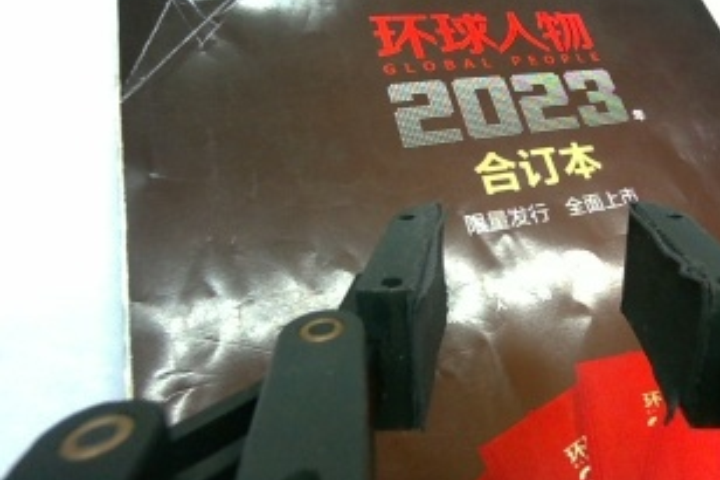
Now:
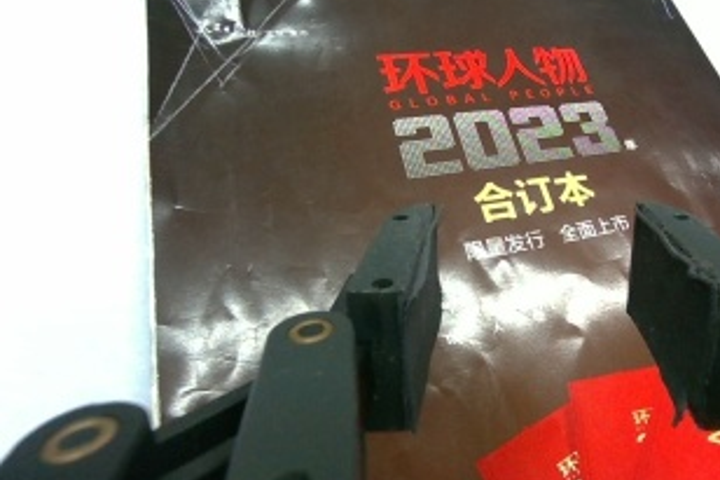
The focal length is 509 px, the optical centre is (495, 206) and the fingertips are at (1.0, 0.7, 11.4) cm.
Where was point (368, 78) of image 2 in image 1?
[360, 40]
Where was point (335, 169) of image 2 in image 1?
[325, 137]
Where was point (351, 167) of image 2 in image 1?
[343, 134]
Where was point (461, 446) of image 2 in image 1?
[463, 431]
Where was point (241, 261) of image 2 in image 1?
[224, 233]
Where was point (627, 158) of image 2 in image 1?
[636, 128]
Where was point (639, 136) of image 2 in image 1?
[647, 106]
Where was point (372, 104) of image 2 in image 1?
[365, 68]
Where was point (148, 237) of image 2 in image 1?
[120, 207]
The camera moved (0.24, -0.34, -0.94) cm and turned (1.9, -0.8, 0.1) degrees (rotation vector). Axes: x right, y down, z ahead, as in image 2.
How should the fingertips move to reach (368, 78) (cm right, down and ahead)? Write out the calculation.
Match in image 1: (360, 40)
Lens distortion: small
Corrected for the turn = (360, 40) rotated by (-1.9, 0.8, -0.1) degrees = (369, 59)
Shift in y = 59 - 78 = -19 px
Pixels from centre = 59 - 206 = -147 px
Depth = (focal length · move down - pixels from centre · move ahead) / shift = (509 · (-0.34) - (-147) · (-0.94)) / (-19) = (-173.06 - 138.18) / (-19) = -311.24 / (-19) = 16.4 cm
Right of the camera = (x - centre x) · depth / focal length = (368 - 495) · 16.4 / 509 = -4.1 cm
Down from the camera = (y - centre y) · depth / focal length = (78 - 206) · 16.4 / 509 = -4.1 cm
Offset = (right, down, depth) - fingertips = (-4.1, -4.1, 16.4) - (1.0, 0.7, 11.4) = (-5.1, -4.8, 5.0) cm
Between the fingers? no
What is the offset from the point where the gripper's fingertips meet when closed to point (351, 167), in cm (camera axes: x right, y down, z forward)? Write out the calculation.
Match in image 1: (343, 134)
Lens distortion: small
Corrected for the turn = (343, 134) rotated by (-1.9, 0.8, -0.1) degrees = (351, 152)
Shift in y = 152 - 167 = -15 px
Pixels from centre = 152 - 206 = -54 px
Depth = (focal length · move down - pixels from centre · move ahead) / shift = (509 · (-0.34) - (-54) · (-0.94)) / (-15) = (-173.06 - 50.76) / (-15) = -223.82 / (-15) = 14.9 cm
Right of the camera = (x - centre x) · depth / focal length = (351 - 495) · 14.9 / 509 = -4.2 cm
Down from the camera = (y - centre y) · depth / focal length = (167 - 206) · 14.9 / 509 = -1.1 cm
Offset = (right, down, depth) - fingertips = (-4.2, -1.1, 14.9) - (1.0, 0.7, 11.4) = (-5.2, -1.8, 3.5) cm
Between the fingers? no
